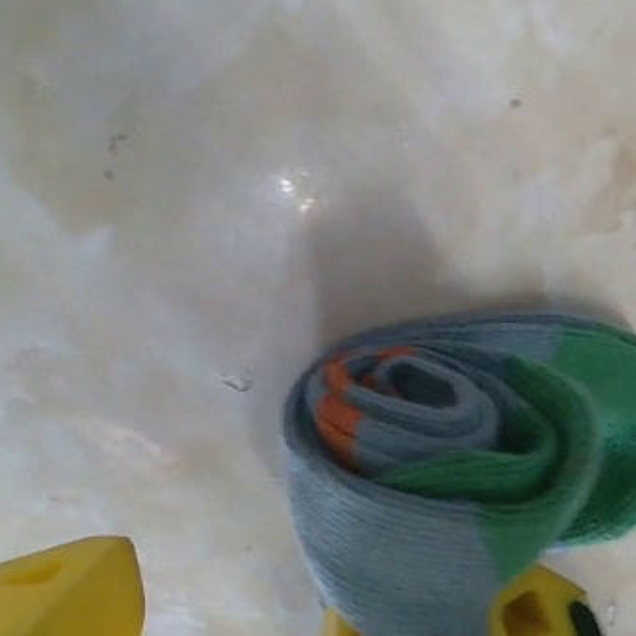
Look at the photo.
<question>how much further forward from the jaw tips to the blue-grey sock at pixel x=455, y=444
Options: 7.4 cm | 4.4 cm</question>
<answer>4.4 cm</answer>
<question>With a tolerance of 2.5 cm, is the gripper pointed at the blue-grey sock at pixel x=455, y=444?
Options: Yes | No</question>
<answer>Yes</answer>
